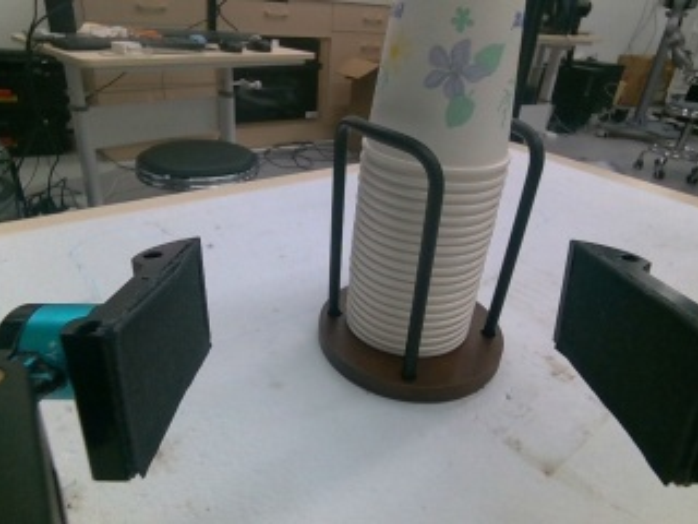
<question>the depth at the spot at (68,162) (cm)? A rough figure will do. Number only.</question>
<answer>228</answer>
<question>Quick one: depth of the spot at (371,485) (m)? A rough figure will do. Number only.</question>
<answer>0.20</answer>
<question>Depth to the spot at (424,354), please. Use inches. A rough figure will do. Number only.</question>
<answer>10</answer>
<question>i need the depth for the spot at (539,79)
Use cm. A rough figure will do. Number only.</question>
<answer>277</answer>
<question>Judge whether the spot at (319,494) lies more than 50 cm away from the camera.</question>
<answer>no</answer>
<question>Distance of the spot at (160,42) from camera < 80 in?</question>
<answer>yes</answer>
